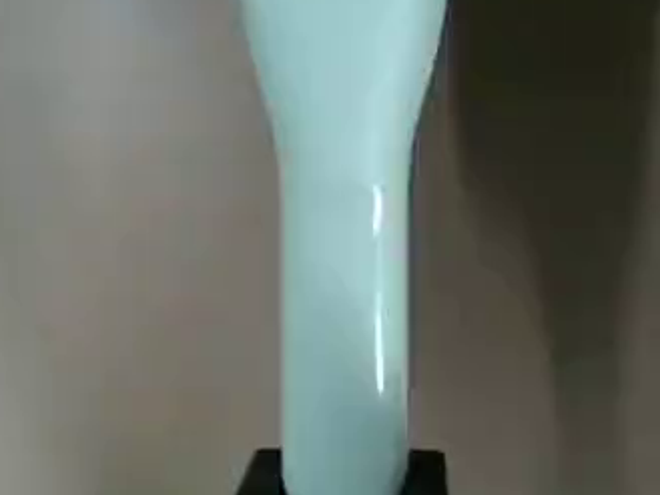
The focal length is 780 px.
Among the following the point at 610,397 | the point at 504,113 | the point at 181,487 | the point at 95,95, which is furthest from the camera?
the point at 181,487

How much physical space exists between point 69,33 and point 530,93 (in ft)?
0.498

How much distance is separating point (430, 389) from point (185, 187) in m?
0.120

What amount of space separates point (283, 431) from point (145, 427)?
20.9 cm

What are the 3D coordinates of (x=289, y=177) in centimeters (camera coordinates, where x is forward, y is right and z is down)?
(13.7, -0.7, -1.2)

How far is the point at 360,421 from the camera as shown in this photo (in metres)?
0.138

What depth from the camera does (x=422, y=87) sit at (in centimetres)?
13.7

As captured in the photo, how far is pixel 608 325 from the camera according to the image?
10.94 inches

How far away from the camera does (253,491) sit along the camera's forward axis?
132mm

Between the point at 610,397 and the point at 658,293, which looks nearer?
the point at 658,293

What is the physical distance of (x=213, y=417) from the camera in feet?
1.070

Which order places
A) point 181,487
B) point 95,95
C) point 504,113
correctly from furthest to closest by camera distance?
point 181,487 > point 95,95 > point 504,113

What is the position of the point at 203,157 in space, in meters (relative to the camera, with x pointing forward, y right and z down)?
(0.274, -0.043, -0.031)

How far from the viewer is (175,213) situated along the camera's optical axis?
285 mm

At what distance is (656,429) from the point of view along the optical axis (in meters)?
0.295

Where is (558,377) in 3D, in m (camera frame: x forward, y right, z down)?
(0.291, 0.087, 0.050)

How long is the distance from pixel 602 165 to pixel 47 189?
19.6 centimetres

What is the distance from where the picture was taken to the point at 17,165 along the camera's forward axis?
0.942ft

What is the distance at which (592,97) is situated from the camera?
24.2cm

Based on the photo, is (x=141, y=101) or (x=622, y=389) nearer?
(x=141, y=101)

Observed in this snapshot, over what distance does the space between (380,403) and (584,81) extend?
0.149 meters

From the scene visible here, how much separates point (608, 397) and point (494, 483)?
6.2cm
